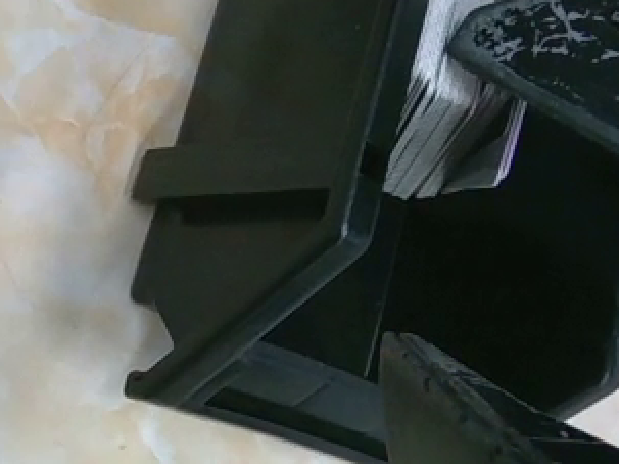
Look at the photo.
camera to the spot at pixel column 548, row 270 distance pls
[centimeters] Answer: 27.0
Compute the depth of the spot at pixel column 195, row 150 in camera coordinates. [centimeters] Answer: 21.9
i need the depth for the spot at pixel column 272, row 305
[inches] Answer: 7.4
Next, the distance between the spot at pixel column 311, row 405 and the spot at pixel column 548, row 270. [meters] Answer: 0.086
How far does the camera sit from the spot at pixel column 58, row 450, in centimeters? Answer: 21.6
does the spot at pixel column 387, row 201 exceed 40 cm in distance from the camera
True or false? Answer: False.
